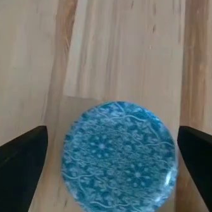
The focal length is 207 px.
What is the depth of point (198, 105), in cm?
14.7
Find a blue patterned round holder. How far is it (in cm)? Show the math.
Location: (119, 155)
Endpoints: (61, 156), (176, 156)
Apparent size = 176 - 61 = 115 px
Physical size ≈ 5.6 cm
Depth = focal length · physical size / apparent size = 207 · 5.6 / 115 = 10.1 cm
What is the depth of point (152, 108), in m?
0.146
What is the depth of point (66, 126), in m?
0.143
